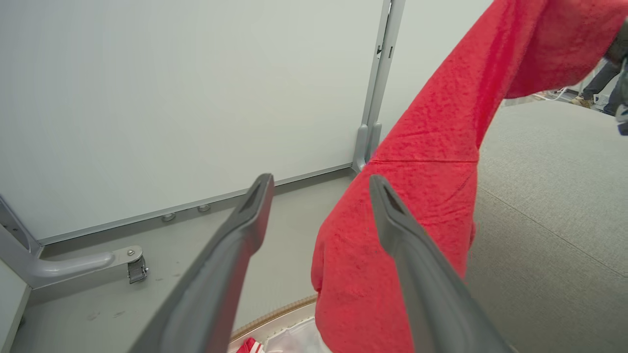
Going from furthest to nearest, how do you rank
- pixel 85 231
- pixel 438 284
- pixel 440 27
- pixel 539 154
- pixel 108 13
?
pixel 440 27 > pixel 85 231 > pixel 539 154 > pixel 108 13 > pixel 438 284

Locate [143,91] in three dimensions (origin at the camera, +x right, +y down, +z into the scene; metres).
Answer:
(-0.357, -0.159, 0.485)

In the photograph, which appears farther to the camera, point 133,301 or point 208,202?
point 208,202

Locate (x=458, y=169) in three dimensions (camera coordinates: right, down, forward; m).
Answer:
(0.097, 0.001, 0.159)

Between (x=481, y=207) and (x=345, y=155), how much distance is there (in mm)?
526

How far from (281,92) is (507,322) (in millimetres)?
678

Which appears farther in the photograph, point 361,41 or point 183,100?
point 361,41

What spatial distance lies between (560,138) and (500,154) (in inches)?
9.04

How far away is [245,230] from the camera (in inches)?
2.96

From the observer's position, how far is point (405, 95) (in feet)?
2.893

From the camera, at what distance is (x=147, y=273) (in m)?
0.563

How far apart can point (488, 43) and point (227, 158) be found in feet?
2.042

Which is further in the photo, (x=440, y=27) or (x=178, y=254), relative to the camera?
(x=440, y=27)

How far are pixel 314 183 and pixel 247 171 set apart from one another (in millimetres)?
291

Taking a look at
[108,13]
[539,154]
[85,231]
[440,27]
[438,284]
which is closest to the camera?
[438,284]

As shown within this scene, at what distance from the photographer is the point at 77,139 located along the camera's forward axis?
46.5 cm

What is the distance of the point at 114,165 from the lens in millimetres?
524

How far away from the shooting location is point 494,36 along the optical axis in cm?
14.6

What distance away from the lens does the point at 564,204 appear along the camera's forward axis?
358 millimetres

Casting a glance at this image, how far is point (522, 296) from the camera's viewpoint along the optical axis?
0.360 m

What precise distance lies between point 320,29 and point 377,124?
0.396m

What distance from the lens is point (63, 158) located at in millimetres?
468

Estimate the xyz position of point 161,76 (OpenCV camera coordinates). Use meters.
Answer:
(-0.320, -0.191, 0.487)
